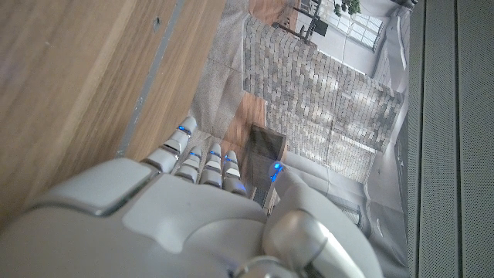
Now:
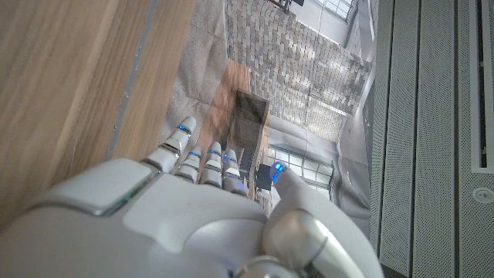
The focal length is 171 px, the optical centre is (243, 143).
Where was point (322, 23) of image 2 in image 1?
[346, 53]
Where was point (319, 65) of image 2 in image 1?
[343, 96]
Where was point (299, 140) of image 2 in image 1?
[320, 181]
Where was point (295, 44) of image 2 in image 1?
[316, 75]
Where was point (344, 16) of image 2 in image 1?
[371, 45]
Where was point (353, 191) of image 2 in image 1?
[385, 244]
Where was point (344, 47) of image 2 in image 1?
[371, 77]
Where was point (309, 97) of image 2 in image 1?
[332, 132]
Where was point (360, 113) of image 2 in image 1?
[391, 150]
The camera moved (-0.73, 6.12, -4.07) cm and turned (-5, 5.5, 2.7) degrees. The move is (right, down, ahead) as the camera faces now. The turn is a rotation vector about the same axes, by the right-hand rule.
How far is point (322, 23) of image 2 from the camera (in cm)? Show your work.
In image 1: (346, 53)
Lens distortion: small, but non-square pixels can throw off triangulation
Depth by eye ≈ 74.8 cm
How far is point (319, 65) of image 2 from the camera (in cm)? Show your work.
In image 1: (343, 96)
Lens distortion: small, but non-square pixels can throw off triangulation
Depth by eye ≈ 71.0 cm
